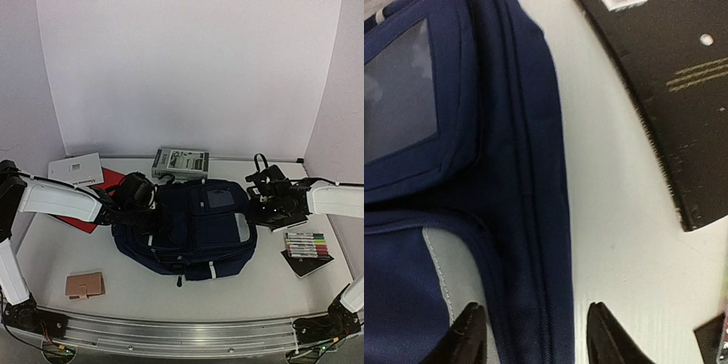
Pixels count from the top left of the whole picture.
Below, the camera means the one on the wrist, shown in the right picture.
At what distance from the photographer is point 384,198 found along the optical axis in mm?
131

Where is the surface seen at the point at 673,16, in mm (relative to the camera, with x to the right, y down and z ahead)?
(101, -130, 162)

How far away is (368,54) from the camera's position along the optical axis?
0.147m

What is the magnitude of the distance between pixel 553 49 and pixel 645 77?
7.7 centimetres

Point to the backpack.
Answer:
(516, 152)

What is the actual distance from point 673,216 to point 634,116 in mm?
76

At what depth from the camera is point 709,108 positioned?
15.3cm

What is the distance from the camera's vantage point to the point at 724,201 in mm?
147

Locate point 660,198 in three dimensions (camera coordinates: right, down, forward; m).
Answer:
(0.080, 0.011, 0.169)

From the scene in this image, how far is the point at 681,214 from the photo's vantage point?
0.156 m

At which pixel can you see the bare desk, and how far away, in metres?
(622, 212), 0.173 metres

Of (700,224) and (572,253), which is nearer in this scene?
(700,224)

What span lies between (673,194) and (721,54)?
4.61 inches

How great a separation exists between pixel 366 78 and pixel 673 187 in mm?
223

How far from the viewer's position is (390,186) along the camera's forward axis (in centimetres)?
13.0

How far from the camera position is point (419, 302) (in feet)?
0.376

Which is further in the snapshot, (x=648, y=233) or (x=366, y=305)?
(x=648, y=233)

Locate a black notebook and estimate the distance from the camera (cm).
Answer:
(713,114), 15.2 cm

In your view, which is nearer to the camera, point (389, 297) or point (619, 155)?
point (389, 297)

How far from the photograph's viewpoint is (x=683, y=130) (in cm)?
15.6
